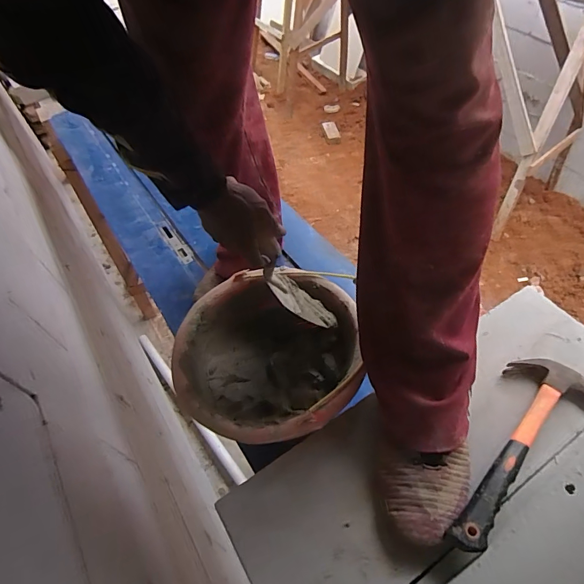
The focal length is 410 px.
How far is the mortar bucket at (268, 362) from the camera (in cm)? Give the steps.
Endpoints: (171, 361), (363, 362)
True size ~ 30.3 cm
Size in pixels = sqrt((363 - 171)**2 + (362 - 361)**2) = 192 px
Depth = focal length * true size / size in pixels = 410 * 30.3 / 192 = 64.7 cm
